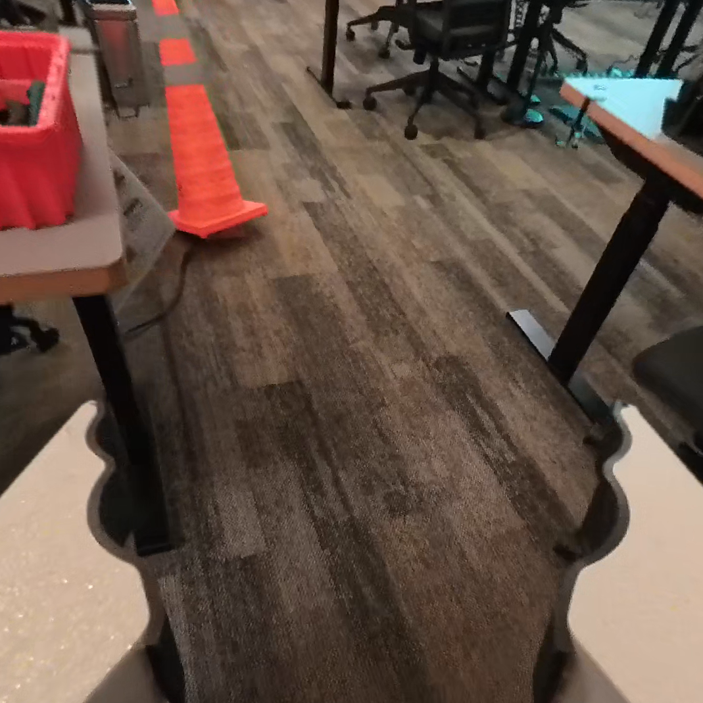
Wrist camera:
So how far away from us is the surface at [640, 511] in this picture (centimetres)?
The depth is 8.6 centimetres.
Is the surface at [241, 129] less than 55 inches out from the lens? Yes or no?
No.
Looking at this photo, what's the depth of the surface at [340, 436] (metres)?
It's roughly 1.397 metres from the lens.
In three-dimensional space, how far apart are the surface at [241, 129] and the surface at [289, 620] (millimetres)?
Approximately 2421 millimetres.
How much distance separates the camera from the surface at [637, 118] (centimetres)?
Its depth is about 130.7 centimetres.
